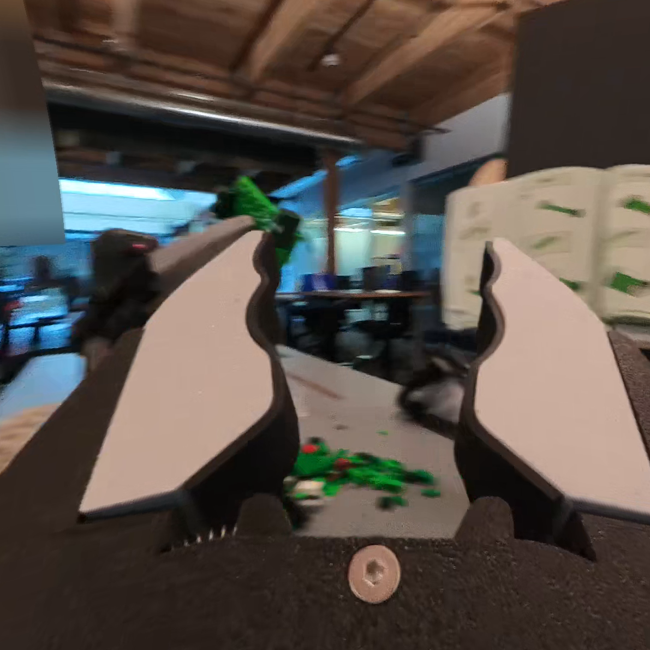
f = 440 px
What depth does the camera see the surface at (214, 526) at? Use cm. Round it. I'd say 7 centimetres.
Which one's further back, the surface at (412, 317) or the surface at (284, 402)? The surface at (412, 317) sits farther back.
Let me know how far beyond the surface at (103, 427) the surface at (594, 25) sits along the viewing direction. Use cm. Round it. 39 centimetres farther.
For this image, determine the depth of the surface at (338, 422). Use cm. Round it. 69 centimetres, roughly.
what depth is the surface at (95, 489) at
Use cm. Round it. Roughly 7 centimetres.
